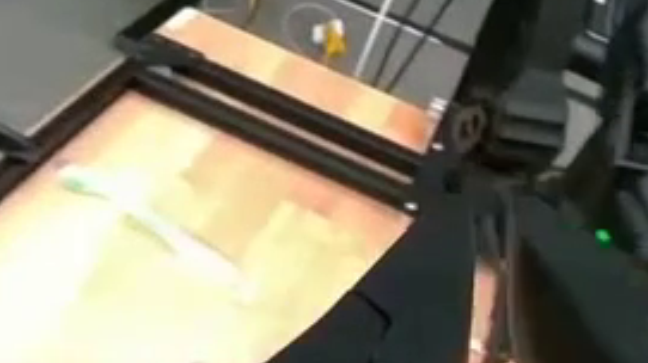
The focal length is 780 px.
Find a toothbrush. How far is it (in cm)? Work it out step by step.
Pixel: (87, 182)
Opposite edges: (62, 167), (242, 280)
Apparent size = sqrt((242 - 62)^2 + (280 - 167)^2) = 213 px
True size: about 18.9 cm
Distance = focal length * true size / apparent size = 780 * 18.9 / 213 = 69.2 cm
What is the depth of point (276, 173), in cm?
75.9
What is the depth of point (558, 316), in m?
0.078
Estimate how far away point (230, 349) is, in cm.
58.5
